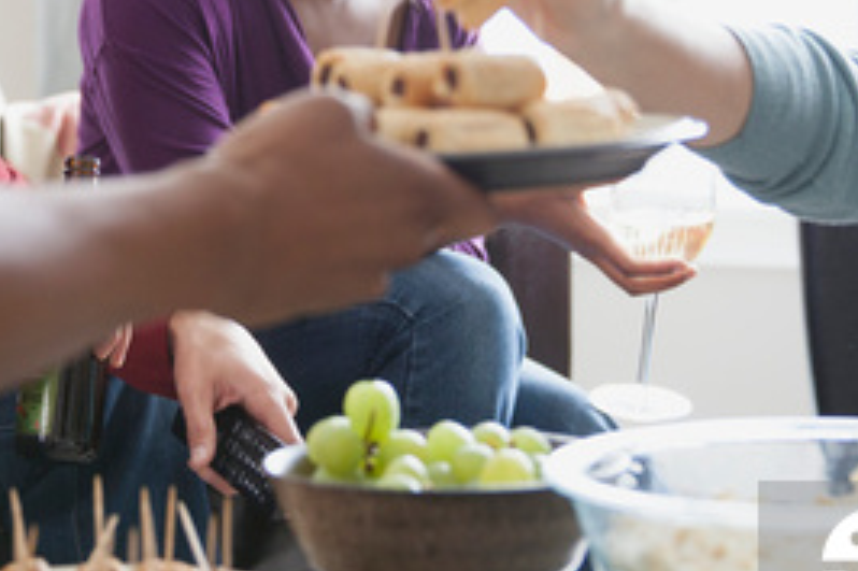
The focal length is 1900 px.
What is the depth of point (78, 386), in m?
2.10
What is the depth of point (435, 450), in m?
1.25
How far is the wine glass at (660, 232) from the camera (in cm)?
222.9
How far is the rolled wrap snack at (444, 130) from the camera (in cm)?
109.6
